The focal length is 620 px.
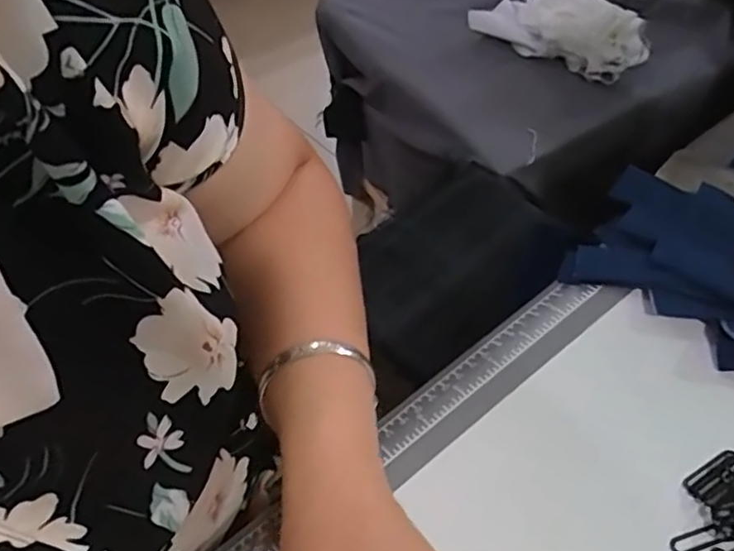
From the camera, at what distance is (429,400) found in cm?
33.5

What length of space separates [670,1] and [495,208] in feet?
1.64

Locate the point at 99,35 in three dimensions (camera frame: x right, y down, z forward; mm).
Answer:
(-81, -73, 199)

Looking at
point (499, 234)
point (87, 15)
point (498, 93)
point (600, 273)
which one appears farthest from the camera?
point (498, 93)

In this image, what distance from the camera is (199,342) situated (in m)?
0.23

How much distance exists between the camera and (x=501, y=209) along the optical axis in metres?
0.72

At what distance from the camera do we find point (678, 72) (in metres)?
0.88

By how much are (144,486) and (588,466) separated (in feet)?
0.67

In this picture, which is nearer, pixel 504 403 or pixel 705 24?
pixel 504 403

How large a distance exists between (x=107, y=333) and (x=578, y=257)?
26.4cm

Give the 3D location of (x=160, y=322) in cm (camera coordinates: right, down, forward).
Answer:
(-7.4, 1.7, 22.8)

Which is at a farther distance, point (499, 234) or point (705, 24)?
point (705, 24)

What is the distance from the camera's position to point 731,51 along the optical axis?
0.91 metres

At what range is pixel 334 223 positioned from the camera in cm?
35.5

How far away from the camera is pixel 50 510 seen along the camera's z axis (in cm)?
22.4

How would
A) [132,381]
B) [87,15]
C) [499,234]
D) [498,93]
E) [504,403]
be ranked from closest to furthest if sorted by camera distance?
[87,15], [132,381], [504,403], [499,234], [498,93]

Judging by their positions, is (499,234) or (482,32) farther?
(482,32)

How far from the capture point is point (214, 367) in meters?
0.24

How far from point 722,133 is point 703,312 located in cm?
15.1

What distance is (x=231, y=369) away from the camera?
0.820ft

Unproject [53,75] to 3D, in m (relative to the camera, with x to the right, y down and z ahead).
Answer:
(-0.093, -0.059, 0.195)

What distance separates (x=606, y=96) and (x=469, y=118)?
211 mm

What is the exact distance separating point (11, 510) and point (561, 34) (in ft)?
2.81
